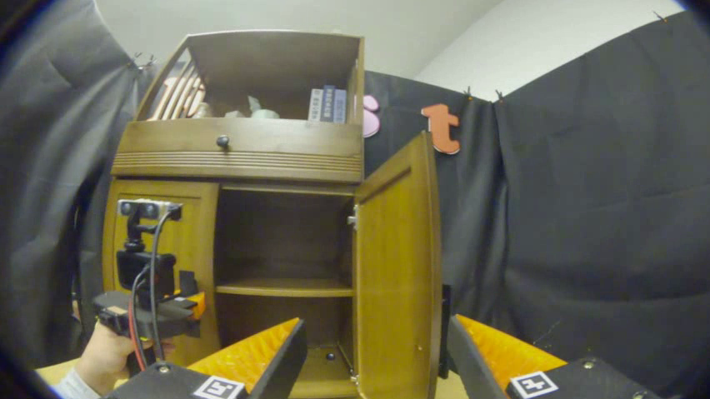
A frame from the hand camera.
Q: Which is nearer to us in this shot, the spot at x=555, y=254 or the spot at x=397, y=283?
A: the spot at x=397, y=283
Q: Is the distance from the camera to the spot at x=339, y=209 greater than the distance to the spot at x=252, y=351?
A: yes
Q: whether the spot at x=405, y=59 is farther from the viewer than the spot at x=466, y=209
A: yes
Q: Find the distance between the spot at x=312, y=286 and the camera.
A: 0.564 m
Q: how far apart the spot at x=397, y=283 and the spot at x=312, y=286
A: 0.307 m
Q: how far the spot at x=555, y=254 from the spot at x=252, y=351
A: 1.088 m
